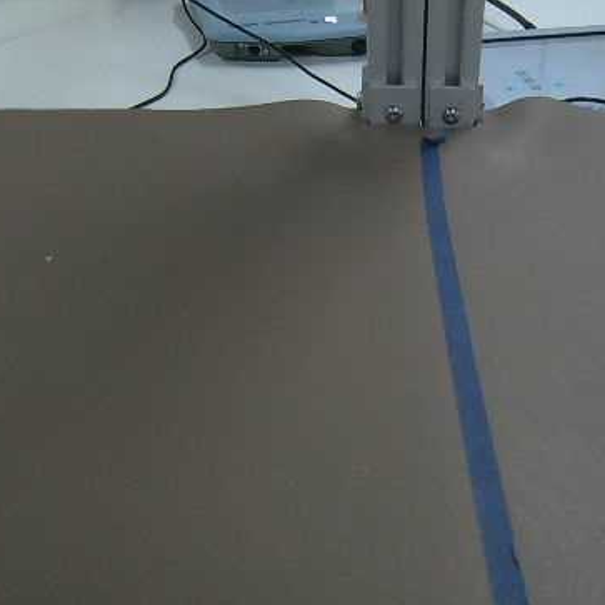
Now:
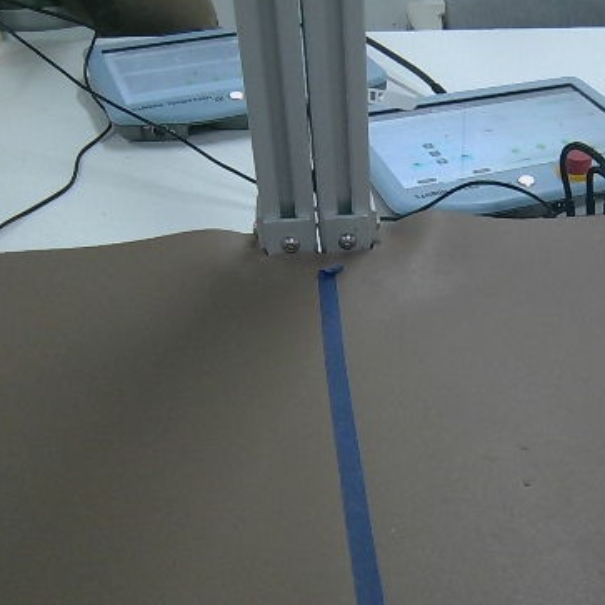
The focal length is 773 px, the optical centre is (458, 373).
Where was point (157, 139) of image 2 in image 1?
[251, 58]
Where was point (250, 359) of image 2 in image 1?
[351, 209]
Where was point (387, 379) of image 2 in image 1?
[491, 236]
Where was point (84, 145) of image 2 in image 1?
[178, 60]
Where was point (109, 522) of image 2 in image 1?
[208, 332]
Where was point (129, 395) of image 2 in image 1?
[229, 231]
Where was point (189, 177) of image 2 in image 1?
[280, 93]
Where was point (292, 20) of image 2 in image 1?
out of view
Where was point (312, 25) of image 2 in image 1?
out of view
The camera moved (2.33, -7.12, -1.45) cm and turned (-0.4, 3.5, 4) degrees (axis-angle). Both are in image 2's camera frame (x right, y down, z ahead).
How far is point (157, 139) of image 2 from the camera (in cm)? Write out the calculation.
In image 1: (251, 58)
Lens distortion: small
Corrected for the turn = (251, 58) rotated by (0.4, -3.5, -4) degrees = (177, 63)
Parallax in y = 63 − 139 = -76 px
Pixels from centre = 63 − 373 = -310 px
Depth = (focal length × move down − pixels from centre × move ahead) ÷ parallax = (773 × (-7.12) − (-310) × (-1.45)) ÷ (-76) = (-5503.76 − 449.5) ÷ (-76) = -5953.26 ÷ (-76) = 78.3 cm
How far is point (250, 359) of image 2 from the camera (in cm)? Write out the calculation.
In image 1: (351, 209)
Lens distortion: small
Corrected for the turn = (351, 209) rotated by (0.4, -3.5, -4) degrees = (291, 211)
Parallax in y = 211 − 359 = -148 px
Pixels from centre = 211 − 373 = -162 px
Depth = (focal length × move down − pixels from centre × move ahead) ÷ parallax = (773 × (-7.12) − (-162) × (-1.45)) ÷ (-148) = (-5503.76 − 234.9) ÷ (-148) = -5738.66 ÷ (-148) = 38.8 cm
